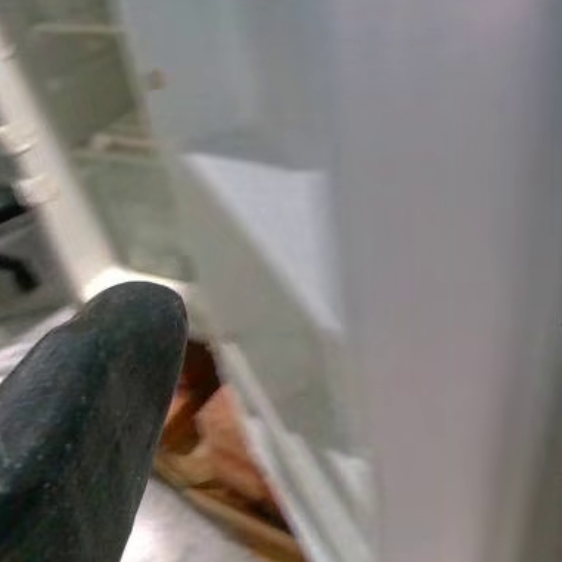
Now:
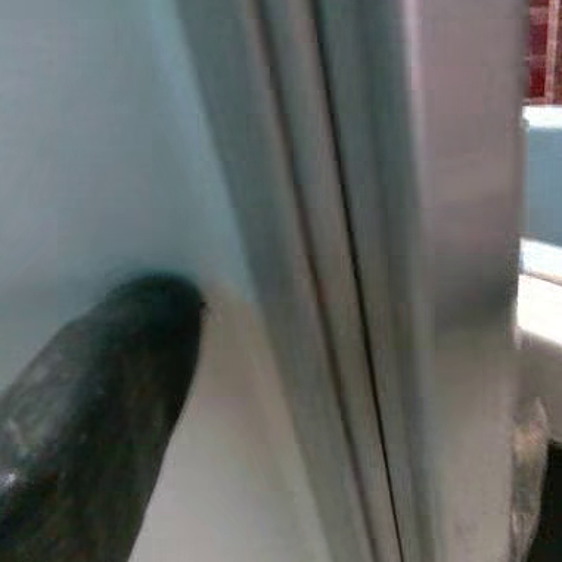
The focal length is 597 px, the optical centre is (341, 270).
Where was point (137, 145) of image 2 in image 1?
out of view
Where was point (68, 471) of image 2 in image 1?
on the gripper
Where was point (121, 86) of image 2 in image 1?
out of view
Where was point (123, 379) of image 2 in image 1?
on the gripper
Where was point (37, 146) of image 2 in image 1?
out of view
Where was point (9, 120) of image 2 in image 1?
out of view
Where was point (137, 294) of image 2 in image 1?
on the gripper
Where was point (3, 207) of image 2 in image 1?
out of view
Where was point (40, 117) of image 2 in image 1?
out of view
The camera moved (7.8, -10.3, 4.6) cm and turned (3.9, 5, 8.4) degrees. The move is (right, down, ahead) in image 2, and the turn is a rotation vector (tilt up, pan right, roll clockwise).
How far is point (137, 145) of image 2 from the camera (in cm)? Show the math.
In image 1: out of view, so can't triangulate
Depth ≈ 8.0 cm
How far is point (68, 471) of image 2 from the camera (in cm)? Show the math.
In image 1: it moves with the camera, so can't triangulate
Depth ≈ 5.9 cm
